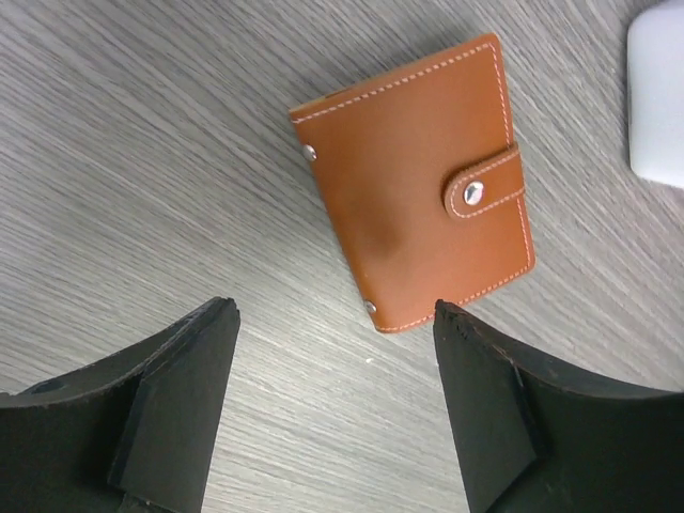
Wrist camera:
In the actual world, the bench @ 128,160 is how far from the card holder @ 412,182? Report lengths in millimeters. Around 105 mm, point to point.
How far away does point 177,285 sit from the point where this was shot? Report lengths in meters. 0.174 m, roughly.
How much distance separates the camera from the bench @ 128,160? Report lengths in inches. Maybe 6.0 in.
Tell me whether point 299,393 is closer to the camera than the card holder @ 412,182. Nope
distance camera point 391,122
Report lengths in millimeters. Roughly 149 mm.
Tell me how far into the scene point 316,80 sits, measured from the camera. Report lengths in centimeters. 15.6 cm from the camera.
